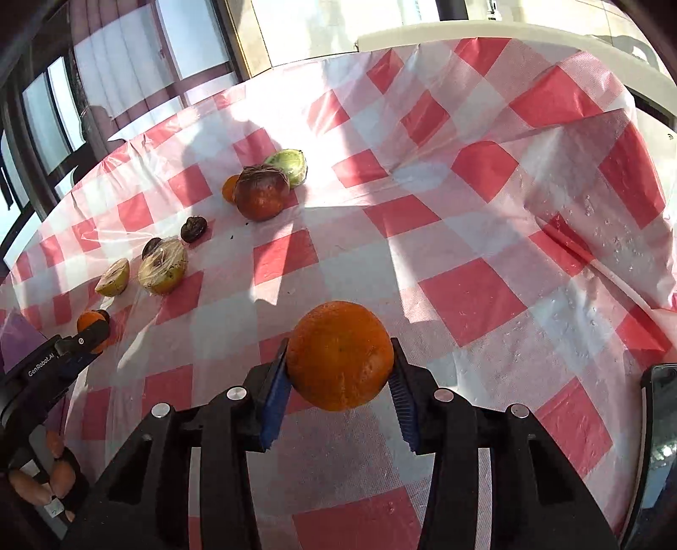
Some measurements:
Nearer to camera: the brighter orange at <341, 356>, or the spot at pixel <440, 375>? the brighter orange at <341, 356>
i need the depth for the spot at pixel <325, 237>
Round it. approximately 0.23 m
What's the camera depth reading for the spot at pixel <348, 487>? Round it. approximately 0.10 m
